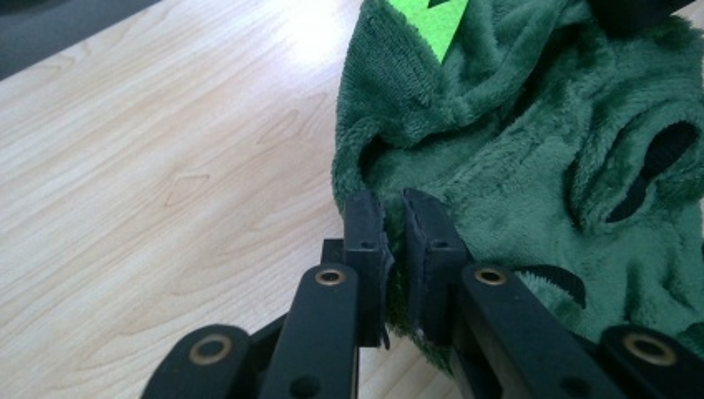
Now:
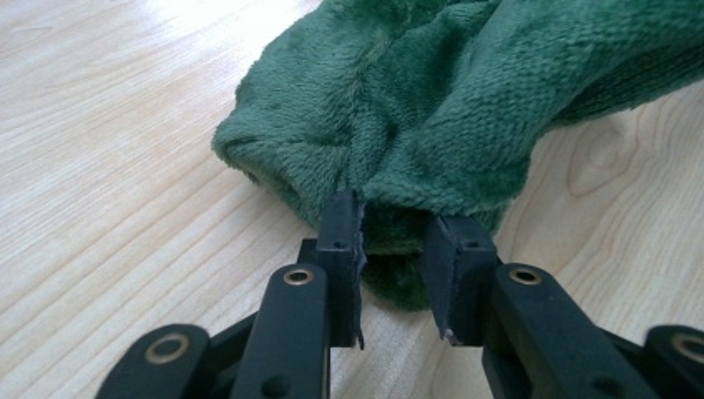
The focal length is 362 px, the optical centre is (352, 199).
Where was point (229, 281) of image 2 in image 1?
out of view
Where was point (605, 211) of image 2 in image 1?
out of view
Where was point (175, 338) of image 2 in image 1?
on the gripper
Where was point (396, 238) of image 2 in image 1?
moved
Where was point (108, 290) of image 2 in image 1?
out of view
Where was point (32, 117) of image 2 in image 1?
[214, 291]
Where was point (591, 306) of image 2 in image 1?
out of view
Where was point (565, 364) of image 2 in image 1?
on the gripper
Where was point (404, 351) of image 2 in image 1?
out of view
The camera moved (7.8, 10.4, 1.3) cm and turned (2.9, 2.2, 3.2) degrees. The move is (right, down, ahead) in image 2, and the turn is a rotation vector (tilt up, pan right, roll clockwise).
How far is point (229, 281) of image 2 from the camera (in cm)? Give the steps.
Match in image 1: out of view, so can't triangulate
Estimated depth ≈ 13.0 cm
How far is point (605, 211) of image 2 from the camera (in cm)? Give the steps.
Match in image 1: out of view, so can't triangulate
Estimated depth ≈ 14.0 cm
